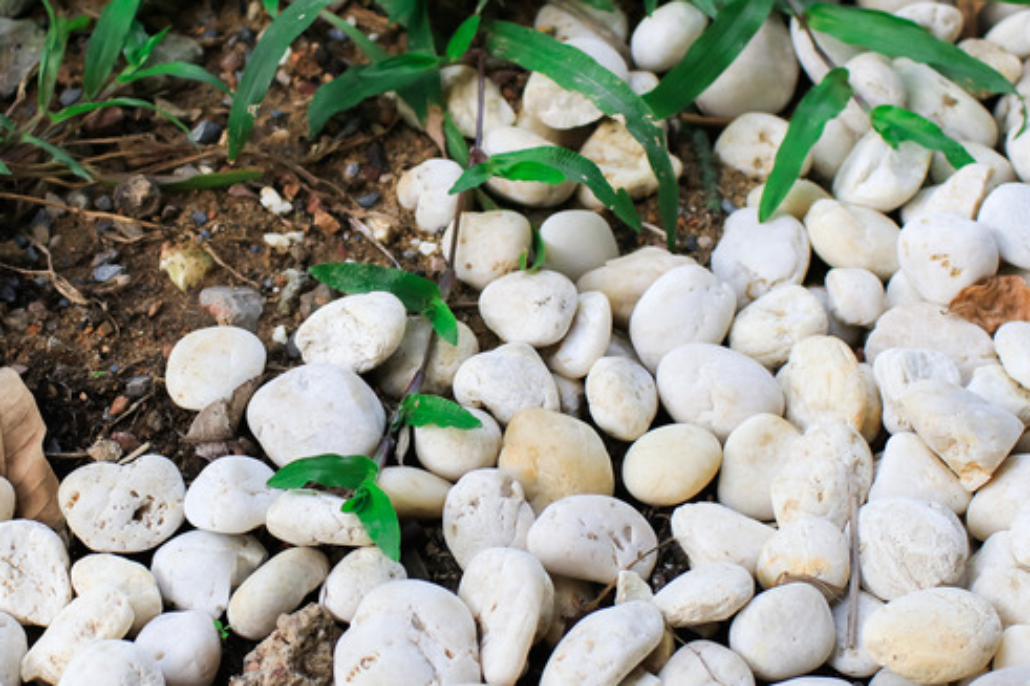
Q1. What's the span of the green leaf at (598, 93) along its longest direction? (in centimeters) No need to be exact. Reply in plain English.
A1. close to 8 cm

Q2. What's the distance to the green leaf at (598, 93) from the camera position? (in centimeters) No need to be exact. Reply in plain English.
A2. Its depth is about 58 cm.

